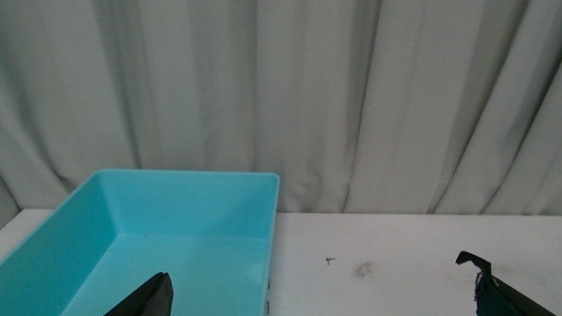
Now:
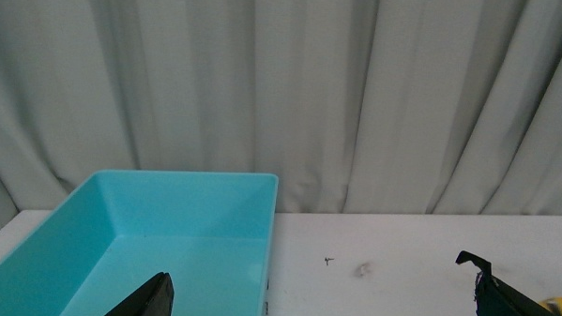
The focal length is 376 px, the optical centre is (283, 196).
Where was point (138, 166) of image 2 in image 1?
[139, 165]
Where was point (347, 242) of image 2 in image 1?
[348, 242]
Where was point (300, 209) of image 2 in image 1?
[302, 209]
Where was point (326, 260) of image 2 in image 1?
[328, 259]
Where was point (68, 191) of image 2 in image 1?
[69, 190]
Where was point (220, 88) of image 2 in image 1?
[221, 87]
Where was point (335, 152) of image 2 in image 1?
[336, 152]
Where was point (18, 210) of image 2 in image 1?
[19, 209]
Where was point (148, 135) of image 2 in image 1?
[150, 134]
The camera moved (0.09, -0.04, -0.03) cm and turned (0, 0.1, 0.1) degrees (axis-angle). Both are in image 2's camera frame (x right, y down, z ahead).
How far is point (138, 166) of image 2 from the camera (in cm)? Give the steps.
Same point in image 1: (139, 165)
Lens distortion: small
Corrected for the turn = (139, 165) rotated by (0, -0.1, -0.1) degrees = (138, 165)
Disparity in y = 165 - 166 = -1 px, too small to triangulate
Depth: about 53.3 cm
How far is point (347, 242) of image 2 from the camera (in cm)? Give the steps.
Same point in image 1: (348, 242)
Lens distortion: small
Corrected for the turn = (348, 242) rotated by (0, -0.1, -0.1) degrees = (347, 242)
Disparity in x = 347 - 347 = 0 px, too small to triangulate
Depth: about 53.2 cm
